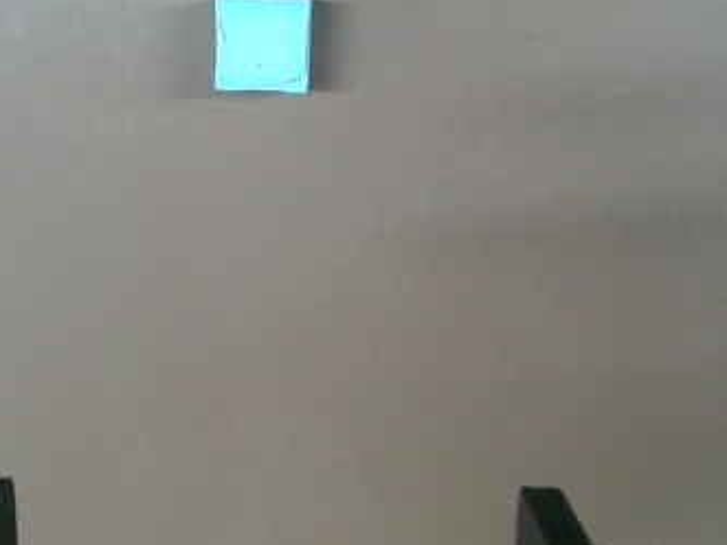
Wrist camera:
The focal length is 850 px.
What depth would a depth sensor at the camera report for pixel <418, 137> (mm)? Use a full sentence. -> Seen from the camera, pixel <418, 137> lies at a depth of 606 millimetres.
Depth of pixel <56, 480> from the viewer (mm)? Use a full sentence. -> The depth of pixel <56, 480> is 674 millimetres.
Depth estimate for pixel <189, 306>, please. Answer in mm. Use a full sentence. -> The photo places pixel <189, 306> at a depth of 636 millimetres.
Distance of pixel <42, 431> from the lens (mm)? Use a full sentence. -> Pixel <42, 431> lies at roughly 661 millimetres from the camera.
How far away does pixel <233, 365> sit from the point where this was shot (mm)? Use a full sentence. -> The photo places pixel <233, 365> at a depth of 651 millimetres.
Camera distance of pixel <420, 319> (mm)? Use a full sentence. -> In camera coordinates, pixel <420, 319> has a depth of 645 millimetres.
